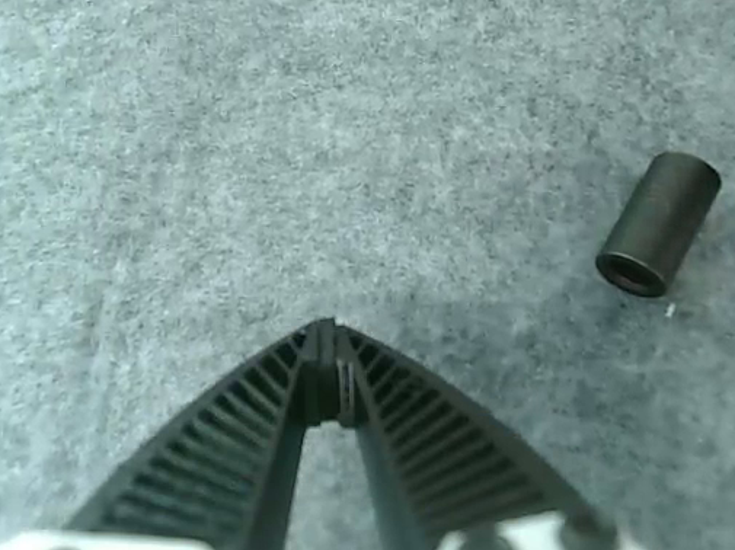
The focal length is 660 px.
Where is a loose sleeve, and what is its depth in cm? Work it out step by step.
Pixel: (660, 224)
Edge pixels: (623, 290), (693, 155)
Size in the image = sqrt((693 - 623)**2 + (290 - 155)**2) = 152 px
Physical size ~ 3.7 cm
Distance from the camera = focal length * physical size / size in the image = 660 * 3.7 / 152 = 16.1 cm
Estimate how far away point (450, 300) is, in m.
0.169
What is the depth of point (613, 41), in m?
0.199
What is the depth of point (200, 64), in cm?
20.2
